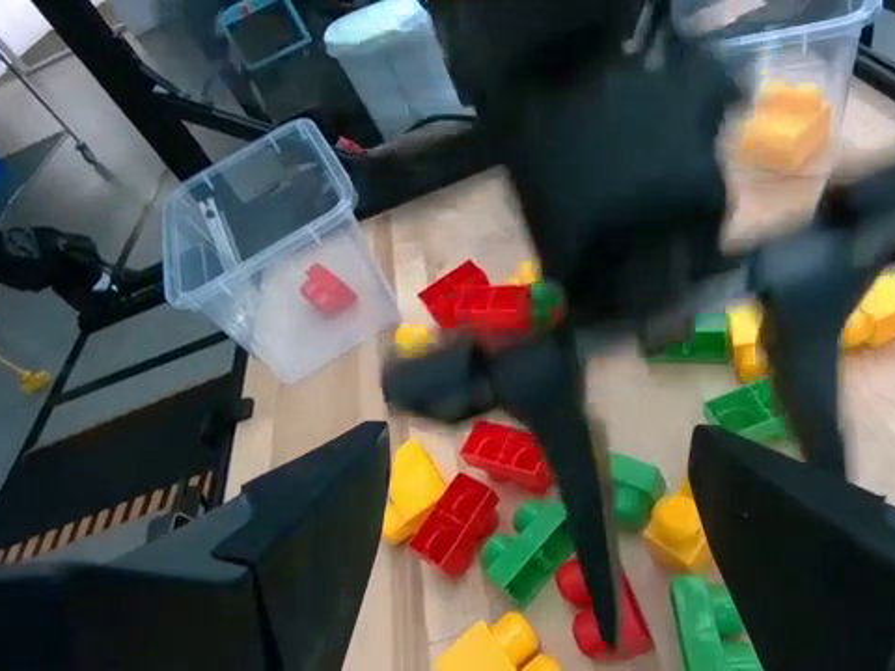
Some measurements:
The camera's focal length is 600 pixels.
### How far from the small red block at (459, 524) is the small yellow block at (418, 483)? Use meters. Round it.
about 0.05 m

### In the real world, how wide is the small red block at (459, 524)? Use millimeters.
about 41 mm

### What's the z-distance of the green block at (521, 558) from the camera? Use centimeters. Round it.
about 38 cm

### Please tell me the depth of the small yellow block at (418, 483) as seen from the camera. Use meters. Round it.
about 0.44 m

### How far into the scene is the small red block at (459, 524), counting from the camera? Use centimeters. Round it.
about 40 cm

